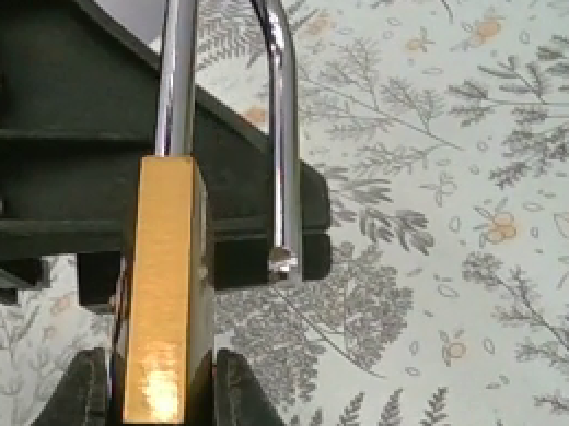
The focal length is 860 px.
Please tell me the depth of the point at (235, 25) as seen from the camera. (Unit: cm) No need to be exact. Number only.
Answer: 62
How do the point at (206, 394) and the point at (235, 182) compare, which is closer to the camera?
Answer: point at (206, 394)
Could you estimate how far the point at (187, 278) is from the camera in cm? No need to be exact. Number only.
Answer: 12
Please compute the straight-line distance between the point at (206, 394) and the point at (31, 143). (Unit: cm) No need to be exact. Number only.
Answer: 9
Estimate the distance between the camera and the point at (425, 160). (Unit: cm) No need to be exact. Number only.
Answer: 47
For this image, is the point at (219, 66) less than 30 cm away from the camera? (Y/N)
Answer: N
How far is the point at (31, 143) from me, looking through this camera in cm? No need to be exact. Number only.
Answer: 18
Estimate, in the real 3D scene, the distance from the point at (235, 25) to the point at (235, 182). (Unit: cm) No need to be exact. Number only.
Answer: 45
